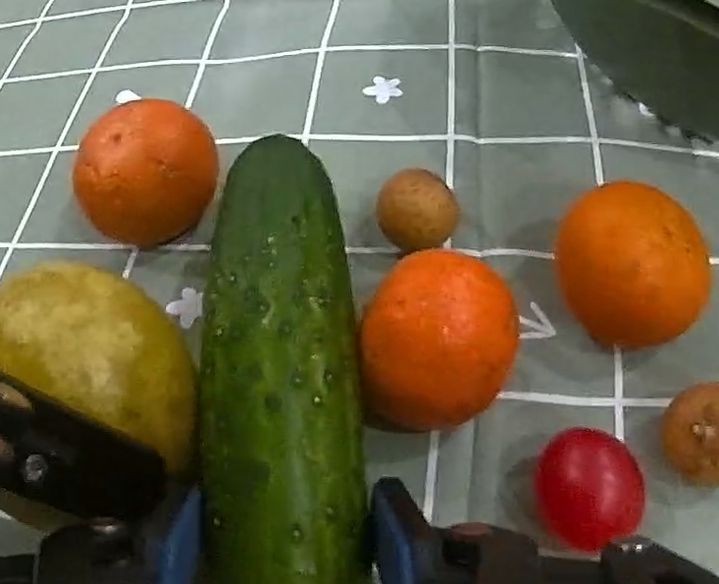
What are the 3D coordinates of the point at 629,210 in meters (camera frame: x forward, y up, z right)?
(0.176, 0.021, 0.068)

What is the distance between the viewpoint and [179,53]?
0.29 m

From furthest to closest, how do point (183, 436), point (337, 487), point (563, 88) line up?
1. point (563, 88)
2. point (183, 436)
3. point (337, 487)

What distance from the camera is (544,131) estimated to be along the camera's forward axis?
0.24 metres

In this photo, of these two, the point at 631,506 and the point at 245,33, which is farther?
the point at 245,33

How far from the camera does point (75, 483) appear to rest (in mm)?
116

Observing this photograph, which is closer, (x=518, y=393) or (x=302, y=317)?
(x=302, y=317)

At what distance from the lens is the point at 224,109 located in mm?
264

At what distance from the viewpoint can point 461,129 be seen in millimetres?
244

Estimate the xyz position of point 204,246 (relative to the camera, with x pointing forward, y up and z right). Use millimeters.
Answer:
(227, 14, -48)

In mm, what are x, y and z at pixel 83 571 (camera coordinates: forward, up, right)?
(82, -35, -34)

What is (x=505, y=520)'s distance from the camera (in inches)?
6.70

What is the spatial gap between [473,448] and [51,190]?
0.17 meters

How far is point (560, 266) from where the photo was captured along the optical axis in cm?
18.7

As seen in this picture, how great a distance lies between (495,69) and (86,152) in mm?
147

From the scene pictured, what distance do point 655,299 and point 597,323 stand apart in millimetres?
17

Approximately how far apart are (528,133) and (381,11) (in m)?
0.09

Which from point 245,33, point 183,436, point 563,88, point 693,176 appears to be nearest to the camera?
point 183,436

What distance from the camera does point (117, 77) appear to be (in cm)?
28.5

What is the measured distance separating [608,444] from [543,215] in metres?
0.08

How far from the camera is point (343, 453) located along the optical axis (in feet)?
0.47

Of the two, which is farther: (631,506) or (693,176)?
(693,176)

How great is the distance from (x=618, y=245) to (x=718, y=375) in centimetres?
5.1
